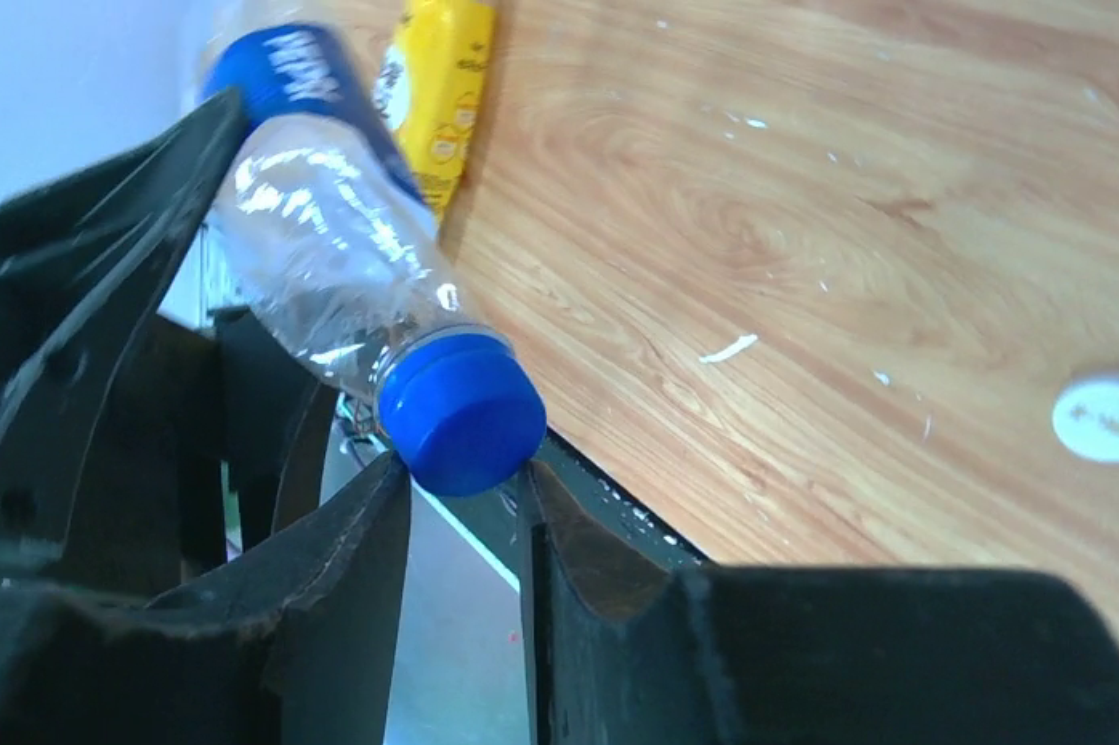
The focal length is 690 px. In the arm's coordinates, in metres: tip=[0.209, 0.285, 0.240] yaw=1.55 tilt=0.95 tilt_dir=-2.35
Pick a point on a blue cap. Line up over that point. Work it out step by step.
Blue cap: pixel (459, 404)
Going straight down, the gripper lands at: (845, 316)
Gap right in the picture ≈ 0.016 m, after correcting for the viewing angle (in raw pixels, the point is left of the landing spot)
Gap up in the picture ≈ 0.020 m, after correcting for the viewing angle (in raw pixels, the point is below the landing spot)
Picture right, in the arm's axes = (cos(yaw), sin(yaw)) = (cos(1.55), sin(1.55)) = (0.021, 1.000)
Picture up, in the arm's axes = (-sin(yaw), cos(yaw)) = (-1.000, 0.021)
Move = gap right × picture right + gap up × picture up = 0.016 × (0.021, 1.000) + 0.020 × (-1.000, 0.021) = (-0.020, 0.016) m
Goal = tip + move = (0.209, 0.285) + (-0.020, 0.016) = (0.189, 0.301) m
Length of the move = √((-0.020)² + 0.016²) = 0.026 m
Lined up before the move (within 0.02 m)? 0.026 ≥ 0.02, so no
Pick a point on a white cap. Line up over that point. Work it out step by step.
White cap: pixel (1111, 412)
Going straight down, the gripper lands at: (845, 316)
Gap right in the picture ≈ 0.092 m
Gap up in the picture ≈ -0.020 m
Picture right, in the arm's axes = (cos(yaw), sin(yaw)) = (cos(1.55), sin(1.55)) = (0.021, 1.000)
Picture up, in the arm's axes = (-sin(yaw), cos(yaw)) = (-1.000, 0.021)
Move = gap right × picture right + gap up × picture up = 0.092 × (0.021, 1.000) + (-0.020) × (-1.000, 0.021) = (0.022, 0.092) m
Goal = tip + move = (0.209, 0.285) + (0.022, 0.092) = (0.231, 0.377) m
Length of the move = √(0.022² + 0.092²) = 0.095 m
Lined up before the move (within 0.02 m)? 0.095 ≥ 0.02, so no
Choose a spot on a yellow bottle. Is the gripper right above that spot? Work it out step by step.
Yellow bottle: pixel (427, 92)
Going straight down, the gripper lands at: (845, 316)
Gap right in the picture ≈ -0.225 m
Gap up in the picture ≈ 0.107 m
Picture right, in the arm's axes = (cos(yaw), sin(yaw)) = (cos(1.55), sin(1.55)) = (0.021, 1.000)
Picture up, in the arm's axes = (-sin(yaw), cos(yaw)) = (-1.000, 0.021)
Move = gap right × picture right + gap up × picture up = -0.225 × (0.021, 1.000) + 0.107 × (-1.000, 0.021) = (-0.112, -0.223) m
Goal = tip + move = (0.209, 0.285) + (-0.112, -0.223) = (0.097, 0.062) m
Length of the move = √((-0.112)² + (-0.223)²) = 0.250 m
Lined up (within 0.02 m)? 0.250 ≥ 0.02, so no
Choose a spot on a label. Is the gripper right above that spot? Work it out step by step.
Label: pixel (284, 63)
Going straight down, the gripper lands at: (845, 316)
Gap right in the picture ≈ -0.067 m
Gap up in the picture ≈ 0.088 m
Picture right, in the arm's axes = (cos(yaw), sin(yaw)) = (cos(1.55), sin(1.55)) = (0.021, 1.000)
Picture up, in the arm's axes = (-sin(yaw), cos(yaw)) = (-1.000, 0.021)
Move = gap right × picture right + gap up × picture up = -0.067 × (0.021, 1.000) + 0.088 × (-1.000, 0.021) = (-0.089, -0.065) m
Goal = tip + move = (0.209, 0.285) + (-0.089, -0.065) = (0.120, 0.220) m
Length of the move = √((-0.089)² + (-0.065)²) = 0.110 m
Lined up (within 0.02 m)? 0.110 ≥ 0.02, so no
